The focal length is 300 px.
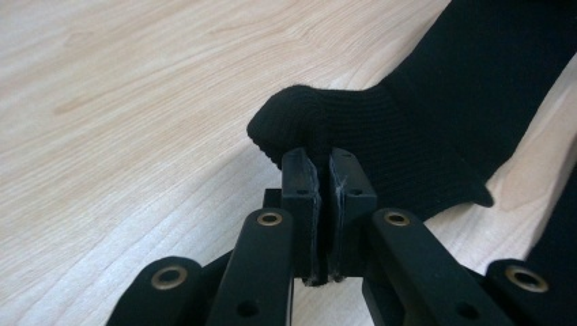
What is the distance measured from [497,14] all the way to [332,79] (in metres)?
0.125

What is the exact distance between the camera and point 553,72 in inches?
8.43

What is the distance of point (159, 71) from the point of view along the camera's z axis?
0.205 meters

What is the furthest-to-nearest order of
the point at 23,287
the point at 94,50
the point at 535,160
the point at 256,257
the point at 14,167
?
the point at 94,50 → the point at 535,160 → the point at 14,167 → the point at 23,287 → the point at 256,257

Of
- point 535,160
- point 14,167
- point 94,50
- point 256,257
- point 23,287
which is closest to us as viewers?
point 256,257

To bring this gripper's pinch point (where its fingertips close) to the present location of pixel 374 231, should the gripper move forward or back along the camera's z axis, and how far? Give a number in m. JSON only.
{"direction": "back", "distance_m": 0.043}

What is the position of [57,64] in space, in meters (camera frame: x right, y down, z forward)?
(-0.160, -0.069, 0.204)

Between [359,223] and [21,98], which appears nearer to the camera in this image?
[359,223]

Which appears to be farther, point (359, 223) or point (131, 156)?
point (131, 156)

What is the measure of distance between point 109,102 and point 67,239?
89 millimetres

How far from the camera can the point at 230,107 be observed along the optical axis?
193mm

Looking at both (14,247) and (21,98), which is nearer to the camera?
(14,247)

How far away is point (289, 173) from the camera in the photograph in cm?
8.7

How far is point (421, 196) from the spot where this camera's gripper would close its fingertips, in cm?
7.3

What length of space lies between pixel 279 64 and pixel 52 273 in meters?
0.179

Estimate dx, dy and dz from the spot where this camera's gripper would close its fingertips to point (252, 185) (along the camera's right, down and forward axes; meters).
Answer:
(-0.030, 0.005, 0.054)

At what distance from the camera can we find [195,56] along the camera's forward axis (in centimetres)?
21.4

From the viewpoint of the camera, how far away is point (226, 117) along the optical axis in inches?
7.44

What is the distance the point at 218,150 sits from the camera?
6.97 inches

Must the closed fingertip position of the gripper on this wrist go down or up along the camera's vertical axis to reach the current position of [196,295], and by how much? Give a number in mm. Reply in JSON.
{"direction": "down", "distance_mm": 18}

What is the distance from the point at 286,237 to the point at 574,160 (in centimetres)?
22.0

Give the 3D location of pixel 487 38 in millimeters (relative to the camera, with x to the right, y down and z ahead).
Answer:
(138, -87, 203)

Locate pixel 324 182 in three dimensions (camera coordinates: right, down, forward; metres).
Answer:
(0.012, 0.006, 0.095)

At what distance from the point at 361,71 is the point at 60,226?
0.207 meters

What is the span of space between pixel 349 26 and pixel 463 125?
4.67 inches

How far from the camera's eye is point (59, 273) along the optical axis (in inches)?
5.52

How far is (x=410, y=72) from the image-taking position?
0.664ft
